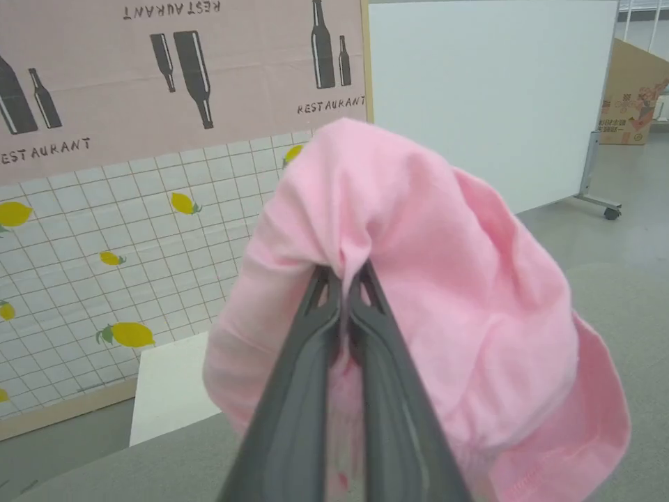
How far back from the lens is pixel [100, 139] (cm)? 62.8 cm
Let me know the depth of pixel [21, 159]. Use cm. 59.1 cm
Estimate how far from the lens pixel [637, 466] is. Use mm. 332 mm
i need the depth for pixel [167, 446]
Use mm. 414 mm
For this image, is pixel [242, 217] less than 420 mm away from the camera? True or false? false
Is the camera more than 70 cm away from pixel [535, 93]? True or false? true
